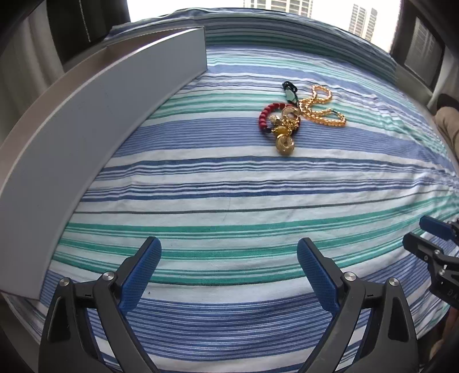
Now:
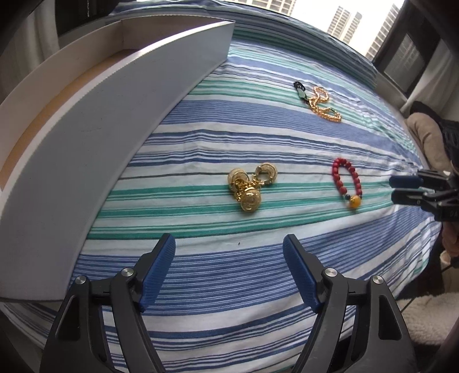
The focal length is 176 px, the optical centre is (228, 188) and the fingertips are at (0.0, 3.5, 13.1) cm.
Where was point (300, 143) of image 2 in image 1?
[267, 164]
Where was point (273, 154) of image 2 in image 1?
[218, 185]
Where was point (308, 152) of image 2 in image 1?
[277, 176]
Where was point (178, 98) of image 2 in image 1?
[134, 126]
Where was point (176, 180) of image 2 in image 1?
[108, 218]
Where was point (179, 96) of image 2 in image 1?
[134, 124]
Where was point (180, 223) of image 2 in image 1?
[104, 261]
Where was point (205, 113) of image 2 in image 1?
[154, 140]
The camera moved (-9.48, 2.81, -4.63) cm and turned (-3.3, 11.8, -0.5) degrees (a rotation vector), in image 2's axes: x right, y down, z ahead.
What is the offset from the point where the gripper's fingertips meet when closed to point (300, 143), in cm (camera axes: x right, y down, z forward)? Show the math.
In image 1: (267, 164)
Lens distortion: too large to triangulate
Depth by eye ≈ 22.2 cm
Right of the camera ≈ 9.8 cm
Down from the camera ≈ -6.2 cm
Offset = (right, down, depth) − fingertips = (9.8, -6.2, 22.2) − (0.0, 3.5, 13.1) = (9.8, -9.7, 9.1) cm
Would the fingertips close on that exact spot? no
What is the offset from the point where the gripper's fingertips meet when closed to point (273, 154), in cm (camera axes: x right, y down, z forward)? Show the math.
In image 1: (218, 185)
Lens distortion: small
With the camera's turn undone = (218, 185) rotated by (3.3, -11.8, 0.5) degrees = (181, 174)
Shift in x = 181 − 273 = -92 px
Pixels from centre = 181 − 228 = -47 px
Depth = (focal length × move right − pixels from centre × move ahead) ÷ shift = (176 × (-9.48) − (-47) × (-4.63)) ÷ (-92) = (-1668.48 − 217.61) ÷ (-92) = -1886.09 ÷ (-92) = 20.5 cm
Right of the camera ≈ 5.4 cm
Down from the camera ≈ -4.1 cm
Offset = (right, down, depth) − fingertips = (5.4, -4.1, 20.5) − (0.0, 3.5, 13.1) = (5.4, -7.6, 7.4) cm
Would the fingertips close on that exact spot? no
